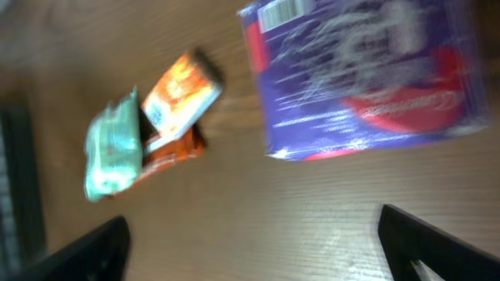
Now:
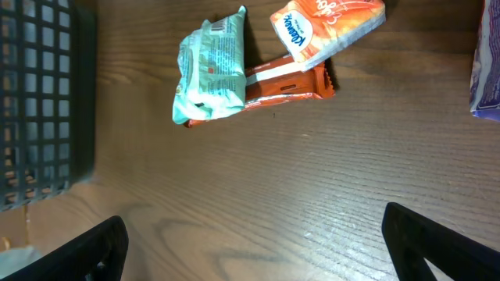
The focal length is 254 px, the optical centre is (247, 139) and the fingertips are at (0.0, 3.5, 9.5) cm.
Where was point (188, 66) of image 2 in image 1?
[92, 153]
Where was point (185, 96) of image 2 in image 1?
[92, 178]
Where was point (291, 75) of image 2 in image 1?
[170, 143]
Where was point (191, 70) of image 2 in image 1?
[94, 156]
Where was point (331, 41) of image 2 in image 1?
[183, 117]
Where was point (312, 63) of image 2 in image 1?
[178, 134]
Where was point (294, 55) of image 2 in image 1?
[160, 132]
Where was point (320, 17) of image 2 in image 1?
[172, 101]
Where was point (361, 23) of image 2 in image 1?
[198, 100]
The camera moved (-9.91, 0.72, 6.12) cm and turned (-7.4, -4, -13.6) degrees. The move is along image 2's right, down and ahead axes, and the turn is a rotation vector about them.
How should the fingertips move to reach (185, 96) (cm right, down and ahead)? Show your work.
Match in image 1: (92, 178)
Lens distortion: small
With the camera's turn undone = (92, 178) rotated by (7.4, 4, 13.6) degrees = (115, 111)
Shift in x = 115 - 185 = -70 px
Pixels from centre = 115 - 247 = -132 px
Depth = (focal length * move right - pixels from centre * move ahead) / shift = (254 * (-9.91) - (-132) * 6.12) / (-70) = (-2517.14 - (-807.84)) / (-70) = -1709.3 / (-70) = 24.4 cm
Right of the camera = (x - centre x) * depth / focal length = (185 - 247) * 24.4 / 254 = -6.0 cm
Down from the camera = (y - centre y) * depth / focal length = (96 - 139) * 24.4 / 254 = -4.1 cm
From the fingertips = (right, down, depth) - fingertips = (-6.0, -4.1, 24.4) - (0.0, 3.5, 9.5) = (-6.0, -7.6, 14.9) cm
If I closed now, would that point be between the fingertips? no
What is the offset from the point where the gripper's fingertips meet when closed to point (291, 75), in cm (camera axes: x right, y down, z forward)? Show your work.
Match in image 1: (170, 143)
Lens distortion: small
With the camera's turn undone = (170, 143) rotated by (7.4, 4, 13.6) degrees = (193, 95)
Shift in x = 193 - 291 = -98 px
Pixels from centre = 193 - 247 = -54 px
Depth = (focal length * move right - pixels from centre * move ahead) / shift = (254 * (-9.91) - (-54) * 6.12) / (-98) = (-2517.14 - (-330.48)) / (-98) = -2186.66 / (-98) = 22.3 cm
Right of the camera = (x - centre x) * depth / focal length = (291 - 247) * 22.3 / 254 = 3.9 cm
Down from the camera = (y - centre y) * depth / focal length = (75 - 139) * 22.3 / 254 = -5.6 cm
From the fingertips = (right, down, depth) - fingertips = (3.9, -5.6, 22.3) - (0.0, 3.5, 9.5) = (3.9, -9.1, 12.8) cm
If I closed now, would that point be between the fingertips? no
